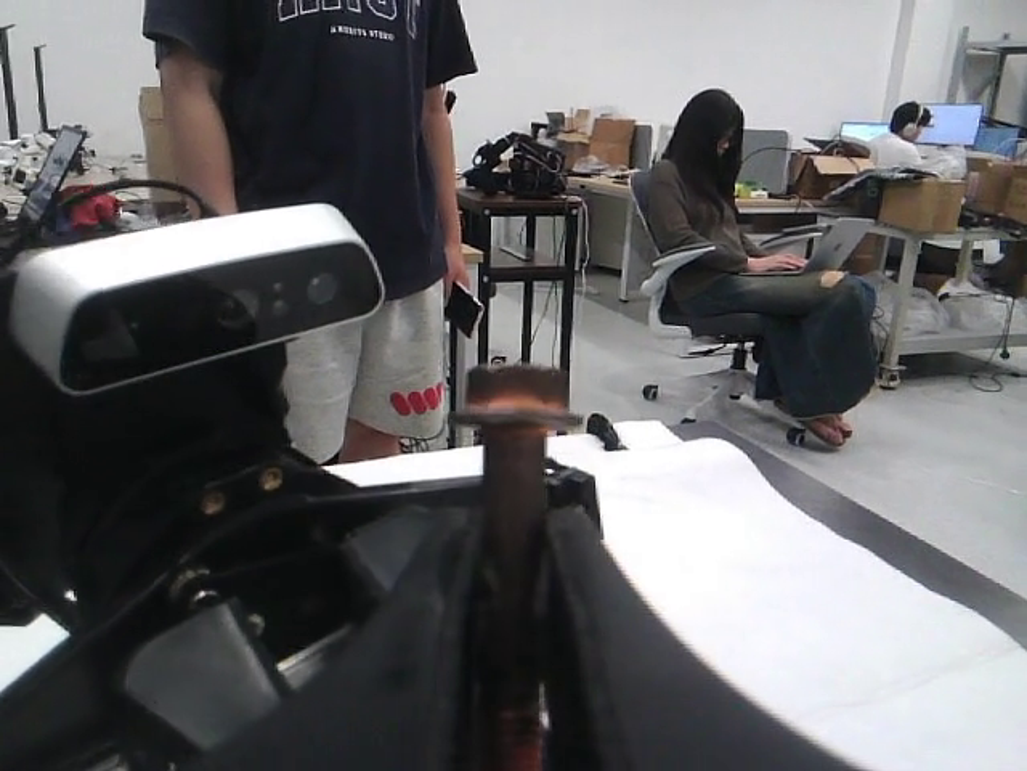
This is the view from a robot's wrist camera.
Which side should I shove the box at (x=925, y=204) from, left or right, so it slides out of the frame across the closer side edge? left
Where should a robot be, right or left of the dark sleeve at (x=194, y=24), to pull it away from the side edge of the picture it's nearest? right
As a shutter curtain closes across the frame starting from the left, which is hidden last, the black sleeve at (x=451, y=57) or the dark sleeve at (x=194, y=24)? the black sleeve
